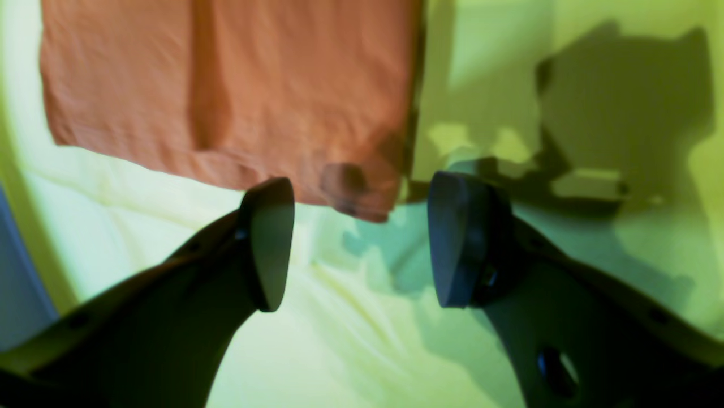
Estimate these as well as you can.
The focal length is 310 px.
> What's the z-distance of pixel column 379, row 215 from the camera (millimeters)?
About 148 mm.
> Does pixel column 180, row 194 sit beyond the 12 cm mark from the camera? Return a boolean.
true
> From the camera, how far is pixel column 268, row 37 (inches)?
Estimated at 5.3 in.
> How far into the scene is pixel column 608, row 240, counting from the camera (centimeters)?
It's about 11.2 cm away.
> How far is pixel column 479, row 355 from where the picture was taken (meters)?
Maybe 0.154 m.
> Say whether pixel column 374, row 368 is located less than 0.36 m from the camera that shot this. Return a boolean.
true
